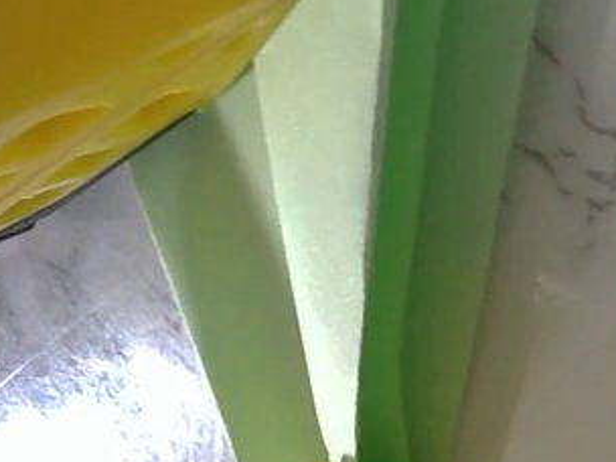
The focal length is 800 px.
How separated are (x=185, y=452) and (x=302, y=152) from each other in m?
0.063

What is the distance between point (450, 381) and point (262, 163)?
35 mm

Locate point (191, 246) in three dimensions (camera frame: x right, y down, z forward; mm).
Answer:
(-16, 2, 113)

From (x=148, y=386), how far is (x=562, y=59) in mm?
91

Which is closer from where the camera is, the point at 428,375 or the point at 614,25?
the point at 614,25

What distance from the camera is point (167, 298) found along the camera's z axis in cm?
12.4

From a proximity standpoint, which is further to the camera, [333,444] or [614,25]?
[333,444]

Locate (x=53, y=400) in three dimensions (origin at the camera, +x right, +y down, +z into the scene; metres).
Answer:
(-0.051, 0.034, 0.164)

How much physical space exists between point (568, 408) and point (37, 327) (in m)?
0.119

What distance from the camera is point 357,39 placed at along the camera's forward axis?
0.077 meters

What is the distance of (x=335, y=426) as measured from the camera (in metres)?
0.095

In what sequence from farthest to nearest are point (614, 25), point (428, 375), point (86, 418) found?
point (86, 418), point (428, 375), point (614, 25)

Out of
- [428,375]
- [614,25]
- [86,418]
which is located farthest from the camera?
[86,418]

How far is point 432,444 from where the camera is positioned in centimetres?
8.6

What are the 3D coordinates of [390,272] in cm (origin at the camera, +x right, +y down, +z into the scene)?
(0.9, 0.4, 8.3)

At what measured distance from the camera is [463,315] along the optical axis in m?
0.080

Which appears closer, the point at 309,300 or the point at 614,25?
the point at 614,25

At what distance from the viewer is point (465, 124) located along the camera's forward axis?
0.074m

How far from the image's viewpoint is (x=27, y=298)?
0.164 m

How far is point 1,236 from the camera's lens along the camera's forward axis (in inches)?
4.36

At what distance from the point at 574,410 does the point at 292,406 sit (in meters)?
0.042

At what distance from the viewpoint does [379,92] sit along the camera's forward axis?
0.077 metres
